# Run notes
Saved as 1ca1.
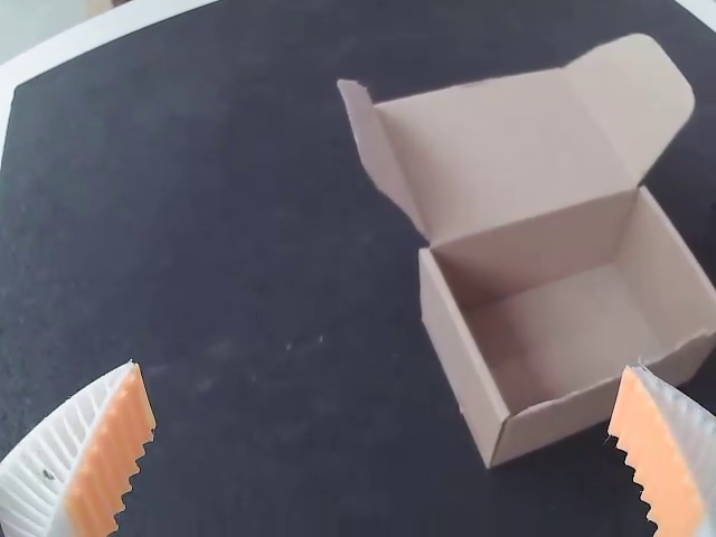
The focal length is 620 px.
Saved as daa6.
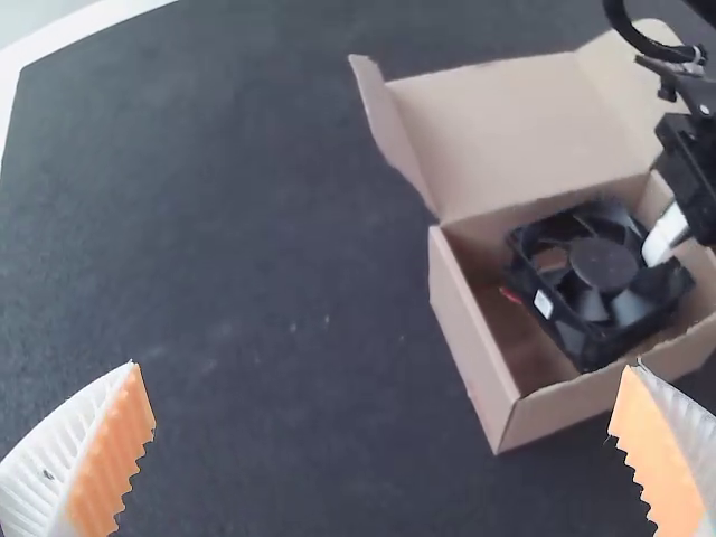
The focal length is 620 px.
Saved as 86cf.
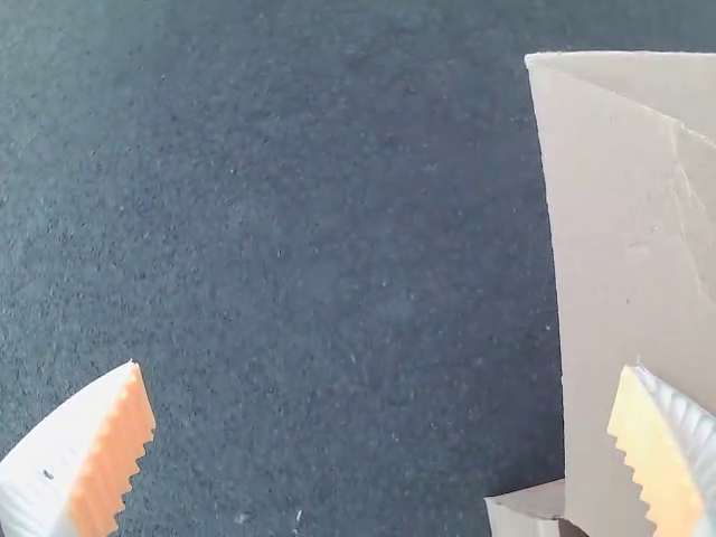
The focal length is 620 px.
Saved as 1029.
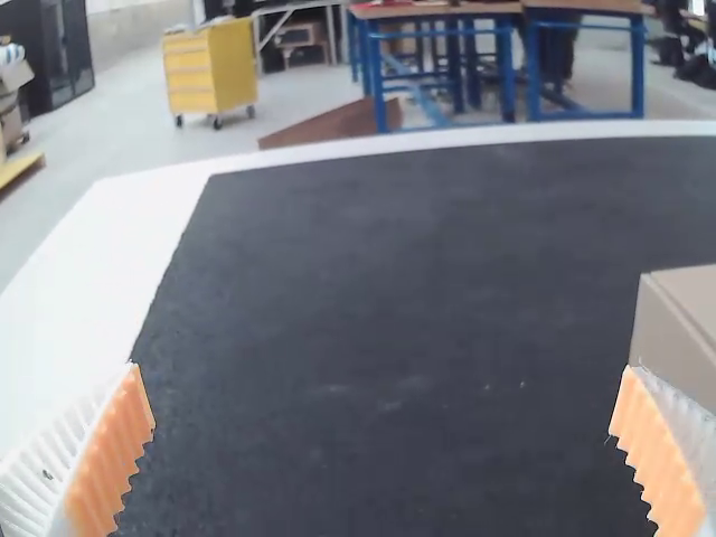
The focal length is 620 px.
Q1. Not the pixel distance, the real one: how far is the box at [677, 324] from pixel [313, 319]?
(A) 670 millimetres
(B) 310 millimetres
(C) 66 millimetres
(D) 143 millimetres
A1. B

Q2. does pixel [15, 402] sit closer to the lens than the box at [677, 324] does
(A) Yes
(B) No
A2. B

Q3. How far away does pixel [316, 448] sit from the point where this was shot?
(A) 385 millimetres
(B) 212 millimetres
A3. A

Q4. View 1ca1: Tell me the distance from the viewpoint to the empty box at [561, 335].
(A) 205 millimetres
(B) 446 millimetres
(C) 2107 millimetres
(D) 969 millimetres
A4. B

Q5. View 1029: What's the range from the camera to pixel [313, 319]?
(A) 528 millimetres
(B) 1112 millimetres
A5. A

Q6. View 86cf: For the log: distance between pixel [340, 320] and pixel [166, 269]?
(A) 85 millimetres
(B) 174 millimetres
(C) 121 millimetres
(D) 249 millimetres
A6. A

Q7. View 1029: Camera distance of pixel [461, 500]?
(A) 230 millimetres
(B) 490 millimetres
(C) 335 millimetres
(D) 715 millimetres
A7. C

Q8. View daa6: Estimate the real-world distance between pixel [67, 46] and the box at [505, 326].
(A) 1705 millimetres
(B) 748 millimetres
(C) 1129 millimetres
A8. B

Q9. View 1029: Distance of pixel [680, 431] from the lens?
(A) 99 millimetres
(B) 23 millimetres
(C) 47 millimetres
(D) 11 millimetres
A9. A

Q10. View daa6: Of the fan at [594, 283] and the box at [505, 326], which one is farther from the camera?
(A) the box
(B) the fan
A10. A

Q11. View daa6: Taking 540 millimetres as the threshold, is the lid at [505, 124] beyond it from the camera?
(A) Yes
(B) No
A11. B

